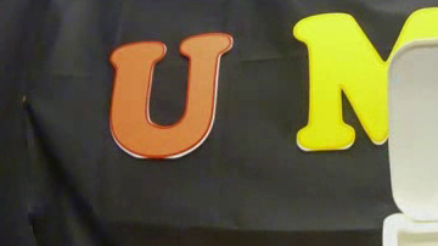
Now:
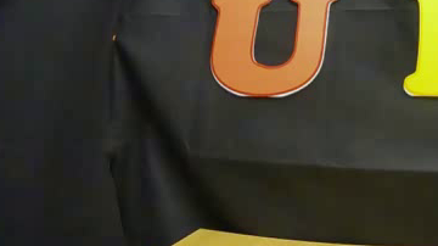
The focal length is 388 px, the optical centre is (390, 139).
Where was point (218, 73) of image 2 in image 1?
[117, 135]
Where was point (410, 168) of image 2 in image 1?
[308, 227]
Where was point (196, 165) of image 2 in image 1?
[105, 227]
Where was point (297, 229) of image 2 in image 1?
out of view
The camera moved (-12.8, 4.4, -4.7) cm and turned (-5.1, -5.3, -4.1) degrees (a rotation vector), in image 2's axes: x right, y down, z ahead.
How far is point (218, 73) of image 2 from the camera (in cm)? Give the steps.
Same point in image 1: (117, 135)
Lens distortion: too large to triangulate
Depth ≈ 71.9 cm
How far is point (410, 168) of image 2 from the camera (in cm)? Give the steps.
Same point in image 1: (308, 227)
Lens distortion: too large to triangulate
Depth ≈ 71.8 cm
